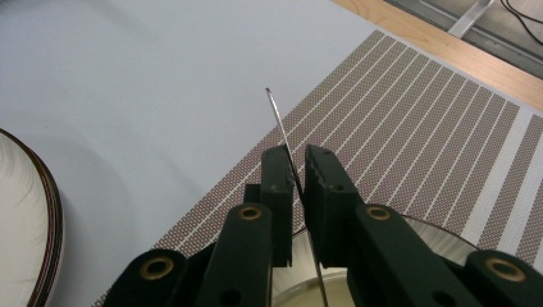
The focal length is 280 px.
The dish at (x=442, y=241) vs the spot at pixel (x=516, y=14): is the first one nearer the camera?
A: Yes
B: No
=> A
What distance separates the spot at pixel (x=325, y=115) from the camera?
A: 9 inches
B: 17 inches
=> A
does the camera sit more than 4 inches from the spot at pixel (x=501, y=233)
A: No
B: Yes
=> B
